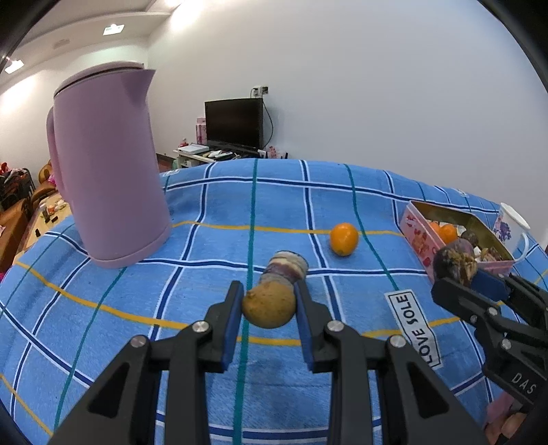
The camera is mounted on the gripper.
Along the camera's viewing axis, the small tan-brown fruit seen at 270,306 is 4 in out.
Relative to the camera, the blue checked tablecloth seen at 205,266 sits at a depth of 8 in.
The spot at 429,300 lies at roughly 7 in from the camera.
Relative to the camera, the spot at 272,319 sits at a depth of 4 in.
